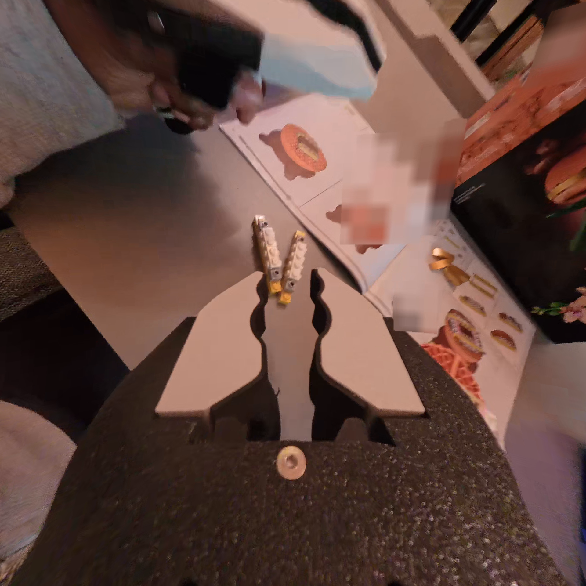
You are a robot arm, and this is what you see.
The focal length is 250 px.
Find the depth of the spot at x=504, y=254. Use inches. Answer in a sentence. -> From where the picture was taken, the spot at x=504, y=254 is about 11.7 inches away.
Need depth of the spot at x=255, y=187 from the camera. Use inches. Answer in a sentence. -> The distance from the camera to the spot at x=255, y=187 is 8.4 inches.
What distance separates the spot at x=584, y=378 from the camera? Use inches. Answer in a sentence. -> Measured from the camera, the spot at x=584, y=378 is 12.7 inches away.
How much distance separates the camera from the spot at x=125, y=445? Use inches. Answer in a sentence. -> The estimated depth of the spot at x=125, y=445 from the camera is 2.2 inches.
Which object lies further away from the lens, the spot at x=544, y=406 or the spot at x=186, y=215? Answer in a sentence. -> Ranking the spot at x=544, y=406 and the spot at x=186, y=215 by depth, the farther comes out as the spot at x=544, y=406.
Between the spot at x=186, y=215 and the spot at x=125, y=445, how far is it? Use inches. Answer in a sentence. -> Taking depth into account, the spot at x=125, y=445 and the spot at x=186, y=215 are 6.4 inches apart.
Could you estimate how far the spot at x=567, y=245 is from the camera? Use inches. Answer in a sentence. -> Seen from the camera, the spot at x=567, y=245 lies at a depth of 10.0 inches.
If you measured straight from the spot at x=567, y=245 to the spot at x=584, y=378 with a ruler, what would you get? Use inches. Answer in a sentence. -> Going straight from the spot at x=567, y=245 to the spot at x=584, y=378 covers 8.0 inches.
